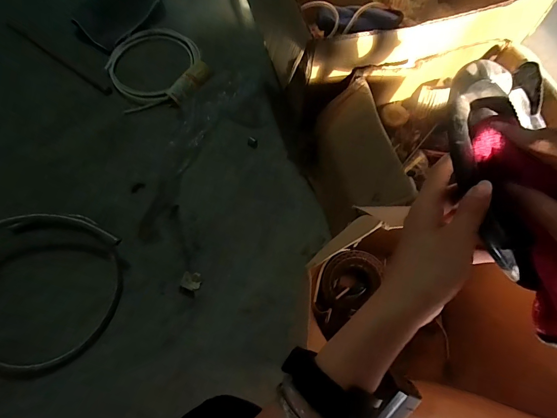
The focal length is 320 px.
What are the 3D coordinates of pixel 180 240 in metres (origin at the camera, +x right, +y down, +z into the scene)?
(-0.214, 0.070, 0.697)

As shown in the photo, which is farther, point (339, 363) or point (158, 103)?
point (158, 103)

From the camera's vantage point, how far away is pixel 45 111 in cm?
79.5

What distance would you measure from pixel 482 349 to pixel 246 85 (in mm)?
771

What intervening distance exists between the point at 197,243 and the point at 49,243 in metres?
0.353

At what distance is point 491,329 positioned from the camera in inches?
18.91

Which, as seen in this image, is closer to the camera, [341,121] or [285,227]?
[341,121]

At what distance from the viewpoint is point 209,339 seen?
2.087 feet

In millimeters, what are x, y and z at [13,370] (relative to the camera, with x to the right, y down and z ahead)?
(-485, 295, 581)

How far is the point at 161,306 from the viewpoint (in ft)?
2.118

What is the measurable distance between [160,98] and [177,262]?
1.451ft

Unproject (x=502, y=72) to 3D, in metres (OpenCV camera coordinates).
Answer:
(0.225, -0.137, 0.323)

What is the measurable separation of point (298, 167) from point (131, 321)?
490 mm

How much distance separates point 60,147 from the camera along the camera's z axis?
2.887 feet

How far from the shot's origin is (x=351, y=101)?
632 millimetres

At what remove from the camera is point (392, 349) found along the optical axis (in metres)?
0.217

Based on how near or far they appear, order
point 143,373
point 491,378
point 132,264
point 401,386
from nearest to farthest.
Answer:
point 401,386, point 491,378, point 143,373, point 132,264

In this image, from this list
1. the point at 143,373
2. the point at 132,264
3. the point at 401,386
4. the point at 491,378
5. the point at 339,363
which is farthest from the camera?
the point at 132,264

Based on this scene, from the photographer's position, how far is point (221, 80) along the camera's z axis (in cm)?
86.8

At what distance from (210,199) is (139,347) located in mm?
329

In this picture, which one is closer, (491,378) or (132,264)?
(491,378)

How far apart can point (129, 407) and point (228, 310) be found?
24.3 cm

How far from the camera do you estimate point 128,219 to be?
720 mm
